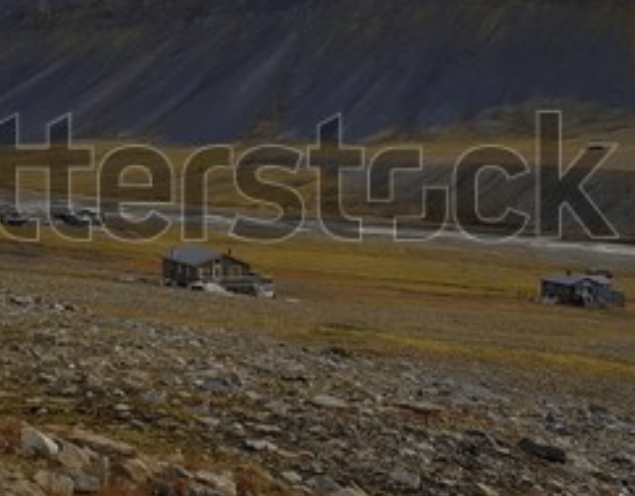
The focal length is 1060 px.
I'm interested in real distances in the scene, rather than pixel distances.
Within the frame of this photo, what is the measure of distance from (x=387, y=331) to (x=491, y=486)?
3144cm

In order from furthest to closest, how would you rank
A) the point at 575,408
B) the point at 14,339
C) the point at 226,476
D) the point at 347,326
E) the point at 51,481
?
the point at 347,326, the point at 575,408, the point at 14,339, the point at 226,476, the point at 51,481

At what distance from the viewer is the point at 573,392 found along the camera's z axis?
38.9 m

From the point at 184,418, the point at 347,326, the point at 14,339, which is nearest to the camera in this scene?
the point at 184,418

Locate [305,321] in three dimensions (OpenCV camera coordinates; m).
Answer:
(-0.67, 3.62, 52.82)

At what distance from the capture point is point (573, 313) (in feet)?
252

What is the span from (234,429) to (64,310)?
16673mm

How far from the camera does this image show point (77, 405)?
65.6 feet

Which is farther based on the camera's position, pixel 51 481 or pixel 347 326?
pixel 347 326

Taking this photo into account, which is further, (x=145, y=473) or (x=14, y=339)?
(x=14, y=339)

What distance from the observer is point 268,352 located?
32.9 meters

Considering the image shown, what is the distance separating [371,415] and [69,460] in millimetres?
9922

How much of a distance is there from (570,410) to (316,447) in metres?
14.4

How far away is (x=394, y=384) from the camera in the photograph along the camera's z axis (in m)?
30.5

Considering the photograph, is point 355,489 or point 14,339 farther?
point 14,339

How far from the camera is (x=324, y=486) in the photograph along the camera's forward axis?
58.2ft

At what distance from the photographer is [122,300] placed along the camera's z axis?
166ft

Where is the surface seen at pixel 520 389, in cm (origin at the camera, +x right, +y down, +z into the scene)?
(671, 475, 3720)

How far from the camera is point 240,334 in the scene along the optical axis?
39000 millimetres

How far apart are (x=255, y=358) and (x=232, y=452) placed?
1196 centimetres

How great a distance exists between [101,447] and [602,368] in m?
34.6

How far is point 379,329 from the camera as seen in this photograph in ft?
173

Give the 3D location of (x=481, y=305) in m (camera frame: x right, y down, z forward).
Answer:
(11.30, 4.03, 77.11)
